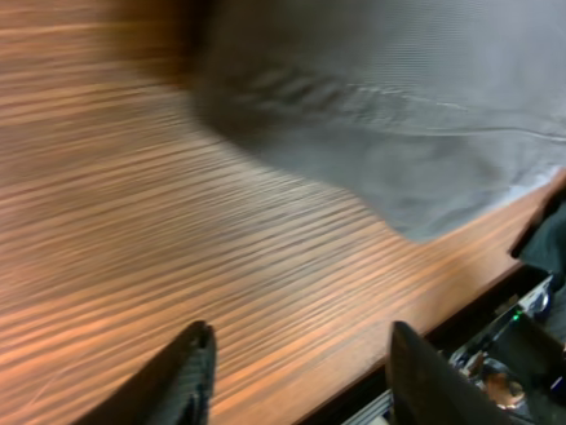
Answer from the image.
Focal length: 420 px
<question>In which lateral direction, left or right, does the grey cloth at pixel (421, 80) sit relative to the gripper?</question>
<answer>Right for the grey cloth at pixel (421, 80).</answer>
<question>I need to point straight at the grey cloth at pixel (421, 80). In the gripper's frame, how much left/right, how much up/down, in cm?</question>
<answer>It's 2.8 centimetres right and 5.3 centimetres up in the gripper's frame.</answer>
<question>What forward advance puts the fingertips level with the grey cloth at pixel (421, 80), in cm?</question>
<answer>Around 2.6 centimetres to go.</answer>
